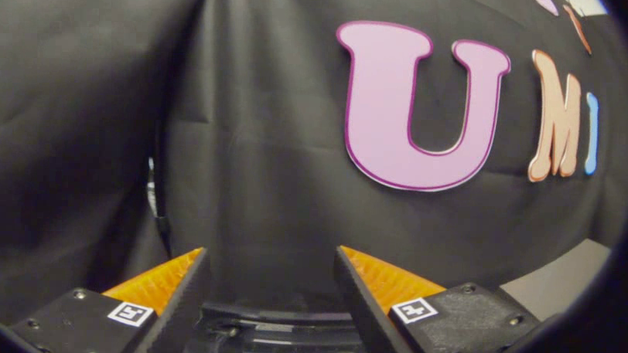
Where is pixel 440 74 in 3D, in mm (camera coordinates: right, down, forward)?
(212, -179, 344)

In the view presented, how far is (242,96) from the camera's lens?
362mm

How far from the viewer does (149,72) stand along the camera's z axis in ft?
0.737

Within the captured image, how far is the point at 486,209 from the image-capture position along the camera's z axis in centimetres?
39.6

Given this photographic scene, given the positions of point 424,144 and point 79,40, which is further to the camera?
point 424,144

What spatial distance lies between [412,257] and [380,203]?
0.142 meters

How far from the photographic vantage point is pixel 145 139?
27.3cm

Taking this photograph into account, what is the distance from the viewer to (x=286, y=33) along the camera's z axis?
0.345m

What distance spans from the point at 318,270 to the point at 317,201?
0.487 feet

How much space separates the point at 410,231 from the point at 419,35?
37.0 centimetres

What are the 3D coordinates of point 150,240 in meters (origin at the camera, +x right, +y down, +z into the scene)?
(-0.240, 0.121, 0.316)

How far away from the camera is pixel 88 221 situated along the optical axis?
0.624ft

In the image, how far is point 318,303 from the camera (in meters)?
0.441

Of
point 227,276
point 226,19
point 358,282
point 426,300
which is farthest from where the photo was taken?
point 227,276

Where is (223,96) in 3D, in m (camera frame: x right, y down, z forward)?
(-0.130, -0.132, 0.331)

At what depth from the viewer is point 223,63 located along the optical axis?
1.060ft

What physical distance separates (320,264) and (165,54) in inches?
17.25

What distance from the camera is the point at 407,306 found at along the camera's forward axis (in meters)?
0.076

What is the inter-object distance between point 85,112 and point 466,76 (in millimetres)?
521

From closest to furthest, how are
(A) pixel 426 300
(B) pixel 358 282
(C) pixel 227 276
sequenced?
(A) pixel 426 300 < (B) pixel 358 282 < (C) pixel 227 276

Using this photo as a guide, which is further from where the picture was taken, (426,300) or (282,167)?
(282,167)

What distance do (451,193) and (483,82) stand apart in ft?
0.730

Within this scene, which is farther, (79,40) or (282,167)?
(282,167)
